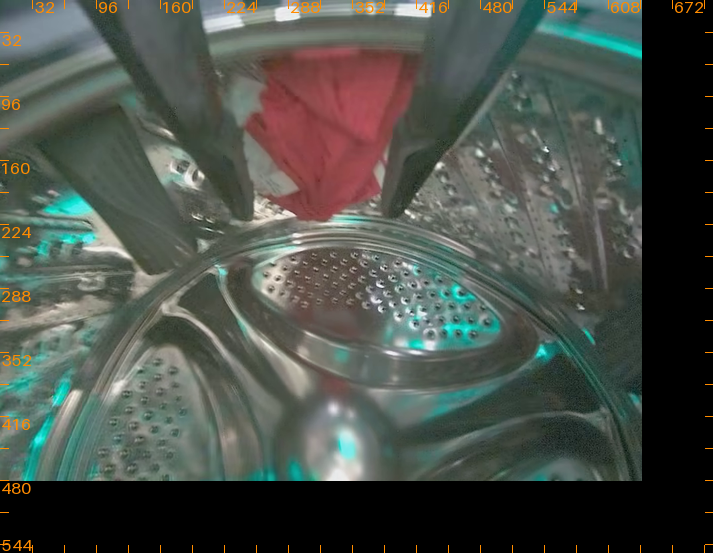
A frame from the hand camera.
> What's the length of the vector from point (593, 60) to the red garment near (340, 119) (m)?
About 0.155 m apart.
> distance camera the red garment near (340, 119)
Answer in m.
0.257 m or so.
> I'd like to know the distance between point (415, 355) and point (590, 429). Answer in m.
It comes to 0.155 m.
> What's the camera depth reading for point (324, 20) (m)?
I'd estimate 0.170 m.
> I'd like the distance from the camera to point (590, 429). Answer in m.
0.248 m.
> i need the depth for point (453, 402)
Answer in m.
Looks like 0.321 m.
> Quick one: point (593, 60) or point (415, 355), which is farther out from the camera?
Probably point (415, 355).
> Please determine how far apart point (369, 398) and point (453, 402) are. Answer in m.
It comes to 0.082 m.
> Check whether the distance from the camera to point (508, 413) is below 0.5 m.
yes
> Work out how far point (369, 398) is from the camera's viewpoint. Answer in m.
Point (369, 398) sits about 0.338 m away.
